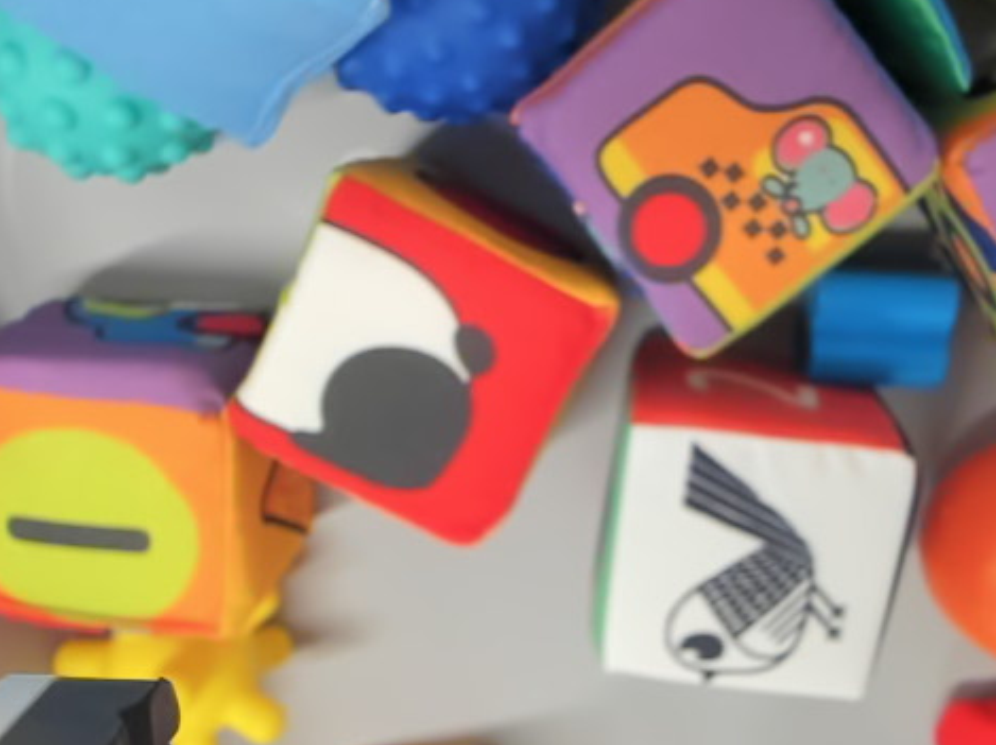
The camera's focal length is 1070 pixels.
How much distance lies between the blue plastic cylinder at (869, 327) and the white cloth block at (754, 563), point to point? 8.0 centimetres
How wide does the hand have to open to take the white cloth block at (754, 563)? 8.0 centimetres
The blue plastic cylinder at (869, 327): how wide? 4.3 centimetres
